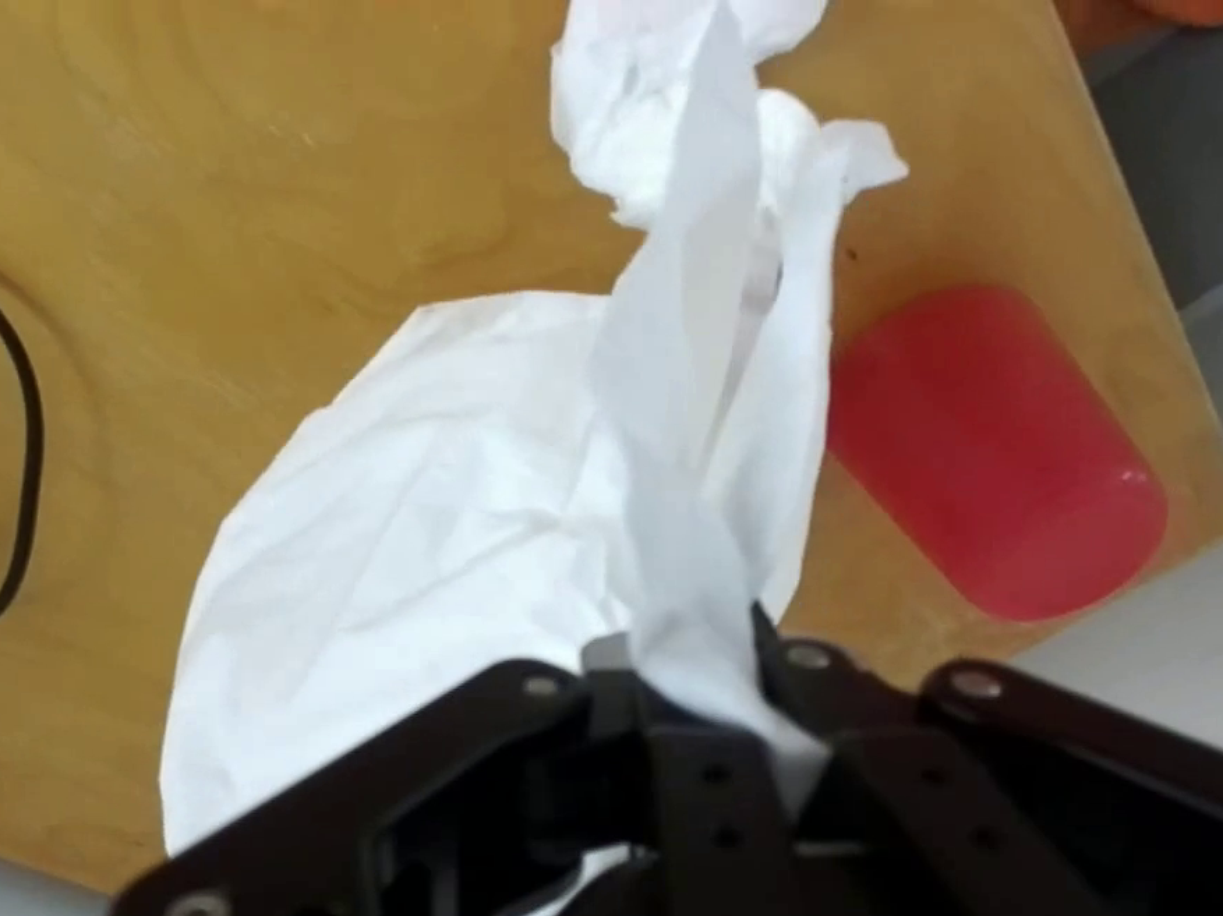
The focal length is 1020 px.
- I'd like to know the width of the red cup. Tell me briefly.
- 0.07m
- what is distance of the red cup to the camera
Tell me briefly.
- About 0.28m.
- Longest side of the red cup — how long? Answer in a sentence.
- That's around 0.10m.
